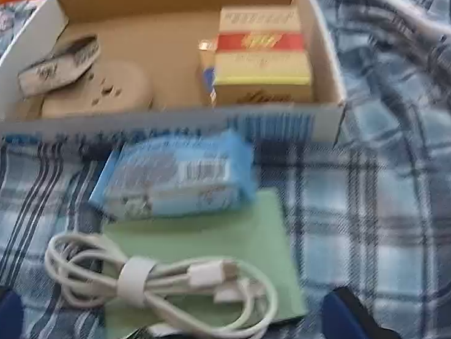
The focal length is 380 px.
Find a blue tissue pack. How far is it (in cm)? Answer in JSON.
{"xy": [164, 176], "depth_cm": 18.3}
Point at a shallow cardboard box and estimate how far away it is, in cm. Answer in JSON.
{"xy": [150, 22], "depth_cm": 32.8}
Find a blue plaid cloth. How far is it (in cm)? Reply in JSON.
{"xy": [446, 204], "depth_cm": 17.0}
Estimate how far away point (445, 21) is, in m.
0.26
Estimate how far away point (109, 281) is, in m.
0.17
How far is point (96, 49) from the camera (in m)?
0.28
